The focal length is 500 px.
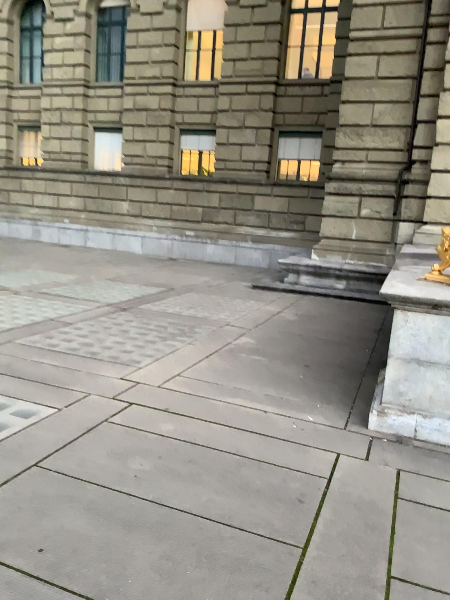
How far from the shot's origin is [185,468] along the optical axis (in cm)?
315

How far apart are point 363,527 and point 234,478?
2.65 ft

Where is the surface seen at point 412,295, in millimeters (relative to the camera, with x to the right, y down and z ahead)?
(1450, 15, 3830)

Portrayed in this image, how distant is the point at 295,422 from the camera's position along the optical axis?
402 centimetres

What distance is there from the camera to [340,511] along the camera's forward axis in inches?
111

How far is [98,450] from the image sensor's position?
329 centimetres

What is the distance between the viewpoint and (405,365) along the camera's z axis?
155 inches

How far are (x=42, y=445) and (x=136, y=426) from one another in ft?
2.24

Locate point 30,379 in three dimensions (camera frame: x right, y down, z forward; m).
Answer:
(-1.72, 0.77, 4.42)

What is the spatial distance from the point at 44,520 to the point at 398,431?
2648 millimetres

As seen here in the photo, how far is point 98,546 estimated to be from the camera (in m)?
2.37

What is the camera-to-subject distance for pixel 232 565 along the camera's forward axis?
7.56 ft

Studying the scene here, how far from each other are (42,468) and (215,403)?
1661mm

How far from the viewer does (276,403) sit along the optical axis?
4414 millimetres

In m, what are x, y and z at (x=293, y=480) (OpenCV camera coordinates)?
(0.43, 1.17, 3.11)

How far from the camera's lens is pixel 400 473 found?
10.9 ft
